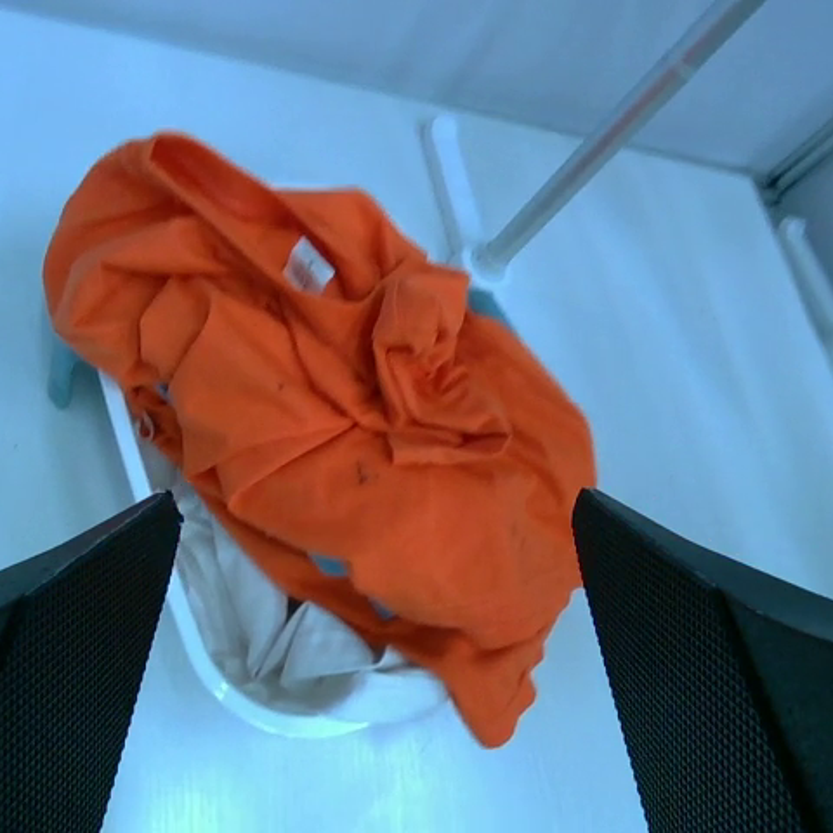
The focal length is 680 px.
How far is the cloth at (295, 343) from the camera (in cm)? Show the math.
Real size ≈ 35.6 cm
Edge pixels: (125, 145), (546, 637)
Size in pixels = √((546 − 125)² + (637 − 145)²) = 648 px
Depth = focal length × real size / size in pixels = 680 × 35.6 / 648 = 37.4 cm
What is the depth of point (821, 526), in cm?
66.3
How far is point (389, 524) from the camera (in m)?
0.345
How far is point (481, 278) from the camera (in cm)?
60.1
